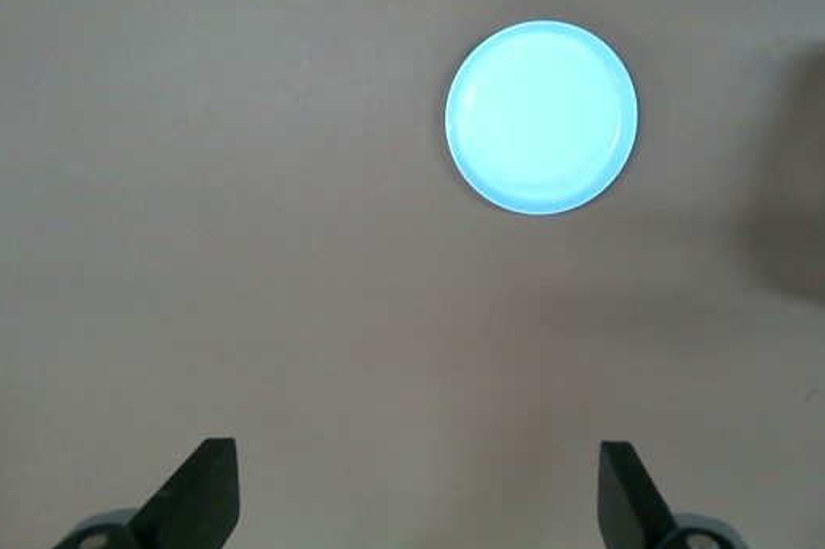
Does the blue plate located at column 540, row 117 surpass 8.3 cm in width? Answer in JSON.
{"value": true}
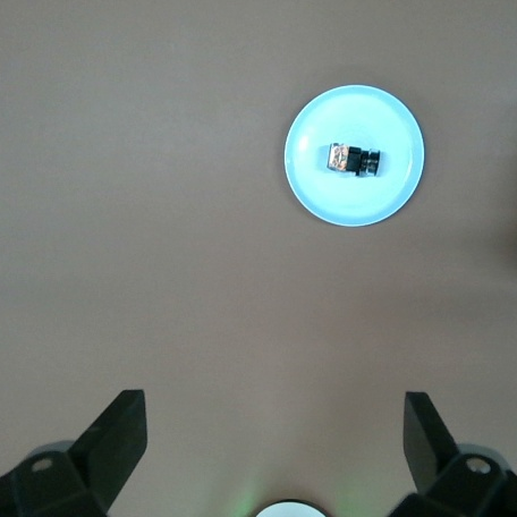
Does the light blue plate located at column 329, row 201 surpass 40 cm in width? Answer in JSON.
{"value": false}
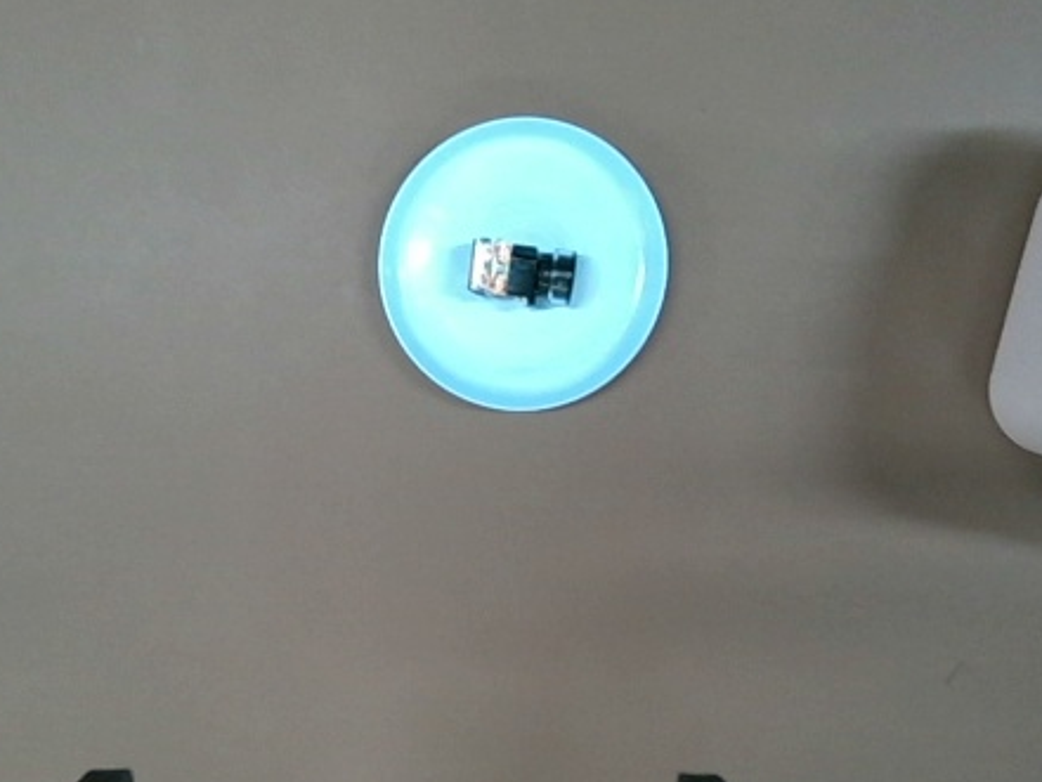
Does the plate located at column 421, row 336 surpass 10 cm in width? Answer in JSON.
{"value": true}
